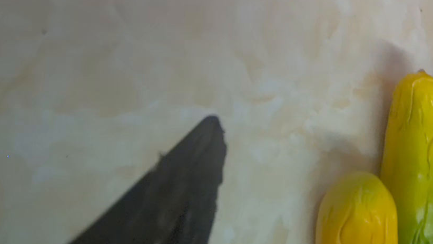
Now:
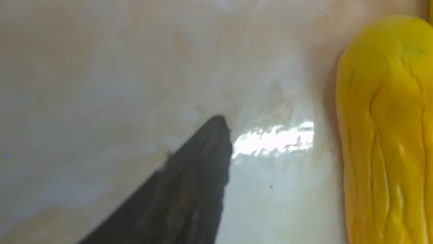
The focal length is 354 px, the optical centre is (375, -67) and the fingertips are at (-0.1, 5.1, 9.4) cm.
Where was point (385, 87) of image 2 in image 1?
[351, 219]
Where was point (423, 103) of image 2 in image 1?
[372, 231]
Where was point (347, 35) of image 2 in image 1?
[326, 185]
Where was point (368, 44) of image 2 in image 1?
[342, 189]
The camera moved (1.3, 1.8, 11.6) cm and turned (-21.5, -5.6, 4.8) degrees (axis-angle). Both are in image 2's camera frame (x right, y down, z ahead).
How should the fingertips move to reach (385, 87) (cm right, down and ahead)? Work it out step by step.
Match in image 1: (351, 219)
Lens distortion: small, but non-square pixels can throw off triangulation
Estimated depth ≈ 11.1 cm
Right of the camera ≈ 0.3 cm
Down from the camera ≈ 4.5 cm
From the fingertips = (right, down, depth) - fingertips = (0.3, 4.5, 11.1) - (-0.1, 5.1, 9.4) = (0.4, -0.6, 1.7) cm
If I closed now, would that point be between the fingertips? no
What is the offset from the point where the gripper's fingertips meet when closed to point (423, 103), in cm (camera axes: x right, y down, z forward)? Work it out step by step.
Match in image 1: (372, 231)
Lens distortion: small, but non-square pixels can throw off triangulation
Estimated depth ≈ 11.1 cm
Right of the camera ≈ 1.5 cm
Down from the camera ≈ 5.0 cm
From the fingertips = (right, down, depth) - fingertips = (1.5, 5.0, 11.1) - (-0.1, 5.1, 9.4) = (1.6, -0.1, 1.7) cm
If I closed now, would that point be between the fingertips? no
